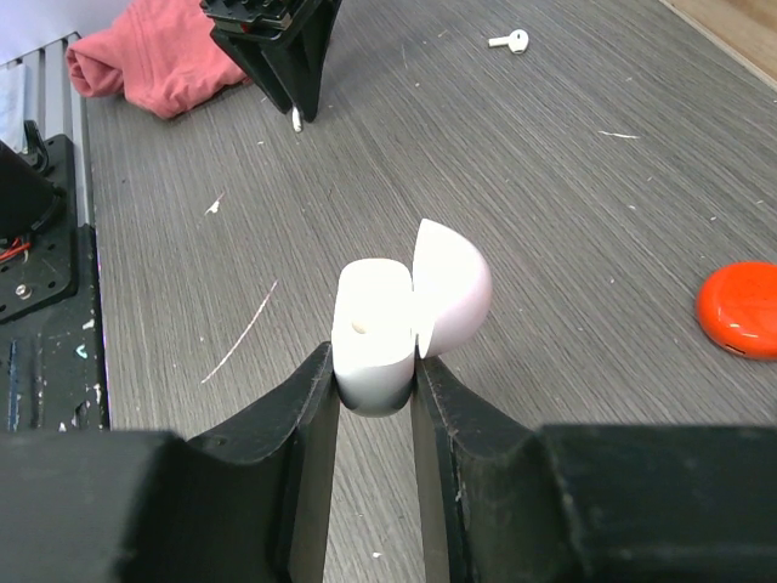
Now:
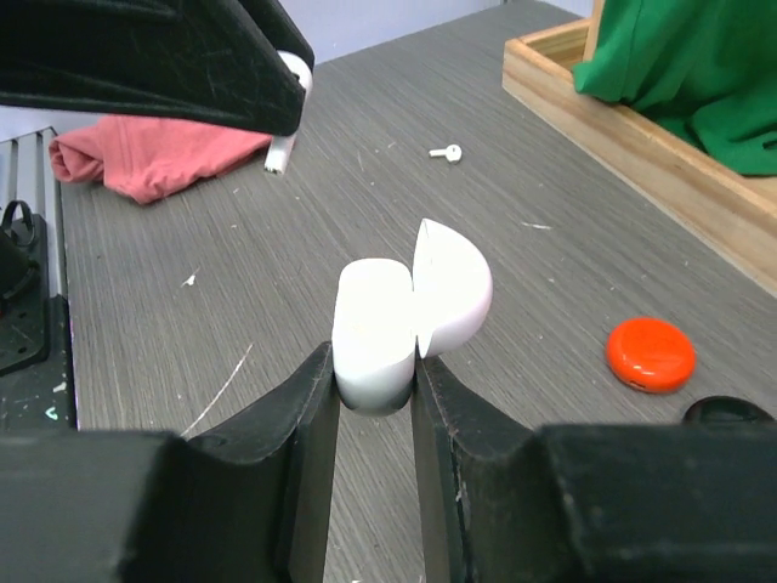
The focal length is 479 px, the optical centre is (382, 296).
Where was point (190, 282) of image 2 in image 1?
[213, 209]
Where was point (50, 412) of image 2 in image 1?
[80, 350]
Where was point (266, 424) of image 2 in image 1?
on the gripper
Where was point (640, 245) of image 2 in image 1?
[759, 159]
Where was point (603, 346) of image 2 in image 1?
[693, 295]
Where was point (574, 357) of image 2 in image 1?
[653, 308]
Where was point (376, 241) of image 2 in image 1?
[419, 157]
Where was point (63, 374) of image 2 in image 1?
[91, 311]
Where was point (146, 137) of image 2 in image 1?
[164, 40]
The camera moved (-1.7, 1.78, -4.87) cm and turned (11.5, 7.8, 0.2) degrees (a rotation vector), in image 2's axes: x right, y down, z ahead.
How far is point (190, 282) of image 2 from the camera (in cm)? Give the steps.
Same point in image 1: (213, 209)
Lens distortion: small
With the camera's turn undone = (213, 209) rotated by (-11.5, -7.8, -0.2) degrees = (139, 305)
Shift in x = 139 - 190 = -51 px
Pixels from centre = 139 - 382 = -243 px
Depth = (focal length * move right - pixels from centre * move ahead) / shift = (479 * (-1.7) - (-243) * (-4.87)) / (-51) = (-814.3 - 1183.41) / (-51) = -1997.71 / (-51) = 39.2 cm
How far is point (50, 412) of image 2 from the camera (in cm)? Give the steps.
Same point in image 1: (80, 350)
Lens distortion: small
With the camera's turn undone = (80, 350) rotated by (-11.5, -7.8, -0.2) degrees = (-38, 464)
Shift in x = -38 - 50 = -88 px
Pixels from centre = -38 - 382 = -420 px
Depth = (focal length * move right - pixels from centre * move ahead) / shift = (479 * (-1.7) - (-420) * (-4.87)) / (-88) = (-814.3 - 2045.4) / (-88) = -2859.7 / (-88) = 32.5 cm
